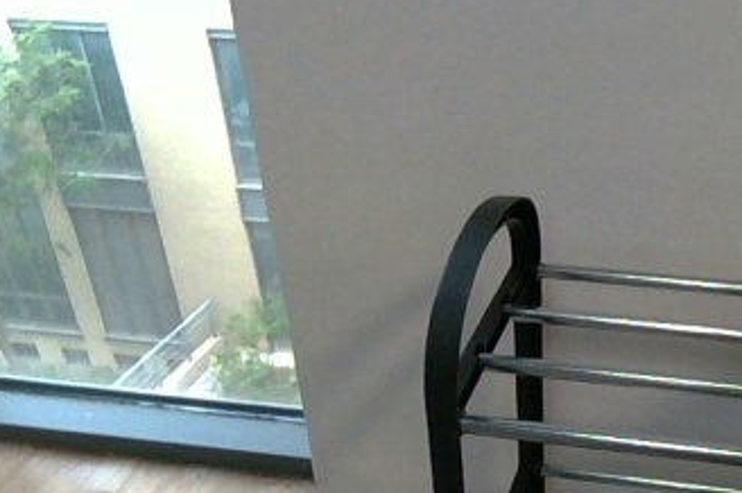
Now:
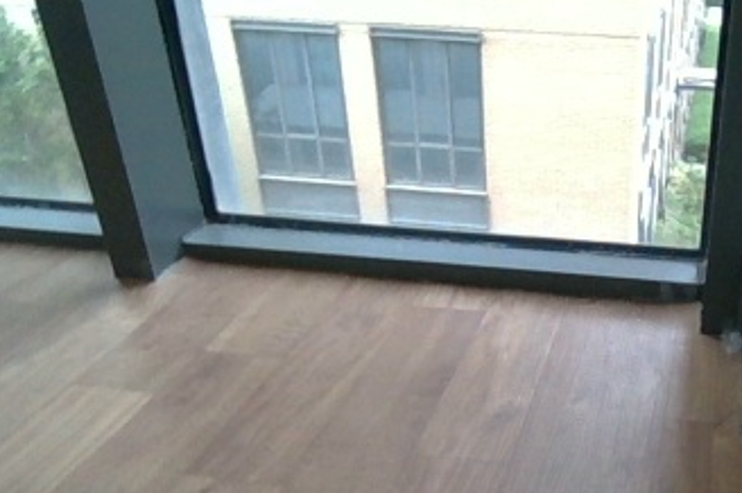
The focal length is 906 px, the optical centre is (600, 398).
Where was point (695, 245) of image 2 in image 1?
hidden
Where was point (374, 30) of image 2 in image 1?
hidden
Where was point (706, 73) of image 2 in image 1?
hidden
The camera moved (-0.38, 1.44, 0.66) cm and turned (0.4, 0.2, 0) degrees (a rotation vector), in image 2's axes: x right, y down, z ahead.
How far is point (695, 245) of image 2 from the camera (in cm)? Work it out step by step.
In image 1: hidden, so can't triangulate
Depth ≈ 144.9 cm
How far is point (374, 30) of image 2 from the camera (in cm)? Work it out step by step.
In image 1: hidden, so can't triangulate
Depth ≈ 138.1 cm
